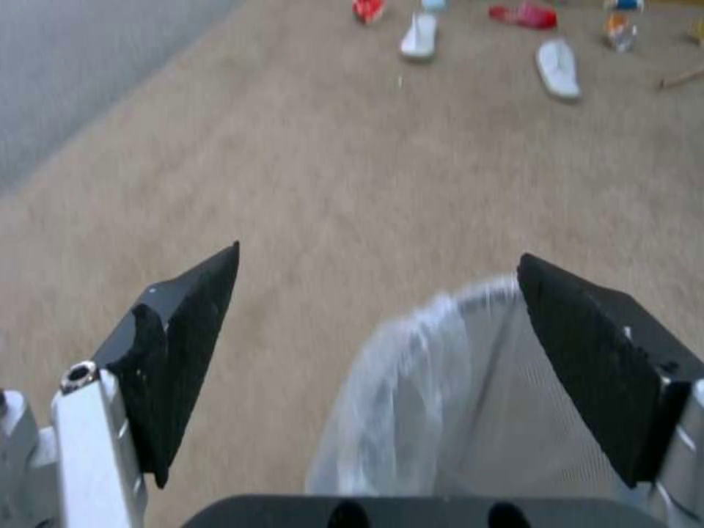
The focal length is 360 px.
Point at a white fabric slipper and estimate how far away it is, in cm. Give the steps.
Position in the image: (554, 56)
Opposite edges: (540, 74), (575, 67)
Size in pixels = √((575 − 540)² + (74 − 67)²) = 36 px
True size ≈ 9.3 cm
Distance = focal length × true size / size in pixels = 360 × 9.3 / 36 = 93.0 cm
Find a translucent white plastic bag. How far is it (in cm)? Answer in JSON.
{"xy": [453, 405], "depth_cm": 28.1}
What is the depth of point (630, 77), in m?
0.973
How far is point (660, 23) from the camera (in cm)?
117.3
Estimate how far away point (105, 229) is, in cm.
67.8
